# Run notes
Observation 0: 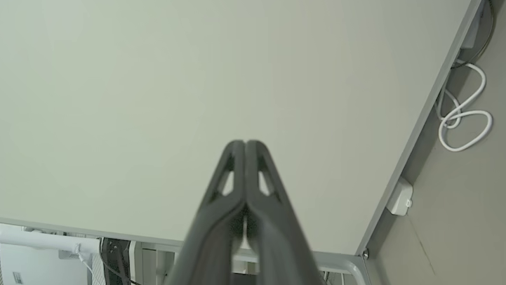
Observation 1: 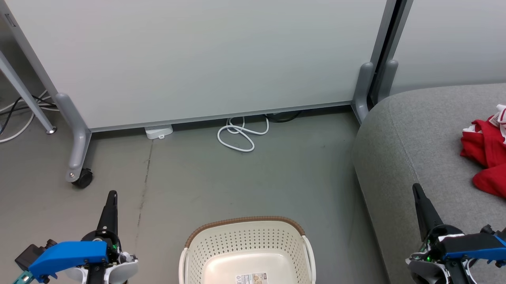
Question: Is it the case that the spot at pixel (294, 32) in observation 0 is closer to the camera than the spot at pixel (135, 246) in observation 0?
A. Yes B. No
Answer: A. Yes

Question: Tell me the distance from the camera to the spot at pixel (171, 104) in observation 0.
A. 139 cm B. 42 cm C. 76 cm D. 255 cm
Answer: C. 76 cm

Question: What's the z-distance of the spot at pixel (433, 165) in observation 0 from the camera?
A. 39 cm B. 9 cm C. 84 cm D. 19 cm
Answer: C. 84 cm

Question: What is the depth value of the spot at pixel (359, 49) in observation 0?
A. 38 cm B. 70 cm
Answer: B. 70 cm

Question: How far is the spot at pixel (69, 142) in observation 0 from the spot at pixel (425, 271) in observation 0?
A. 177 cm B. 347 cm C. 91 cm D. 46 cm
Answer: C. 91 cm

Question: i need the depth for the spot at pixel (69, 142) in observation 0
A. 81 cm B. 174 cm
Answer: A. 81 cm

